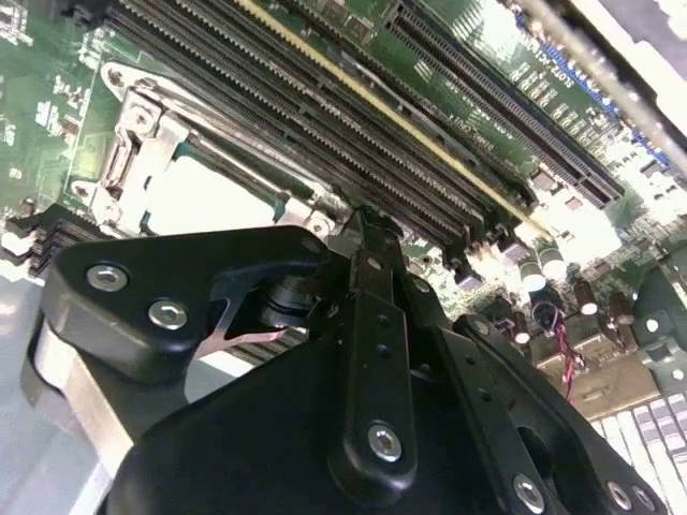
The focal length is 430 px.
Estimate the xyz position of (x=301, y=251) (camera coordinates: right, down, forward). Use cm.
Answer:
(-1.0, -0.1, 11.0)

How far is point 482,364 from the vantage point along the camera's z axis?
92 mm

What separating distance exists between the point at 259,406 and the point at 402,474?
2.4 cm

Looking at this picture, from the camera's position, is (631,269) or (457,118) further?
(631,269)

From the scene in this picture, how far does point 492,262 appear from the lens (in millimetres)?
144

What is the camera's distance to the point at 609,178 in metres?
0.129

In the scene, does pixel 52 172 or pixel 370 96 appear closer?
pixel 370 96

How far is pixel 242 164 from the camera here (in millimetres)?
146

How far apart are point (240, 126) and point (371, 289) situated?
7.3 cm

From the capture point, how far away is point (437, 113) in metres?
0.130

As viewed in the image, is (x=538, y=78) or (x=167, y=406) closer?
(x=167, y=406)

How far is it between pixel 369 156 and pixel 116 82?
0.085m

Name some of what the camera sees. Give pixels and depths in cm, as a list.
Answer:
- cpu cover (146, 135): 14.3 cm

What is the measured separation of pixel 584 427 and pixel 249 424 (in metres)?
0.073

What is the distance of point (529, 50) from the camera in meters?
0.115

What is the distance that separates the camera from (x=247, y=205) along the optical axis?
0.504 ft

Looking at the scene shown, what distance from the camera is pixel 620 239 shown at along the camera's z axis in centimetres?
15.2

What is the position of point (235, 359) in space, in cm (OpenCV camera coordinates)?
(-5.7, 5.6, 22.9)
